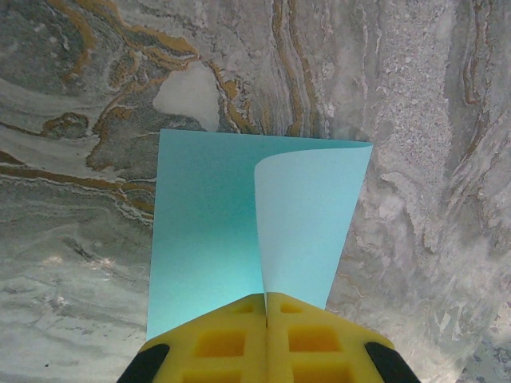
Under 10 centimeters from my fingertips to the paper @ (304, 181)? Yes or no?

Yes

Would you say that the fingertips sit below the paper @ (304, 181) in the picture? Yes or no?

Yes

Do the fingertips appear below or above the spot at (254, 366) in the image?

Above

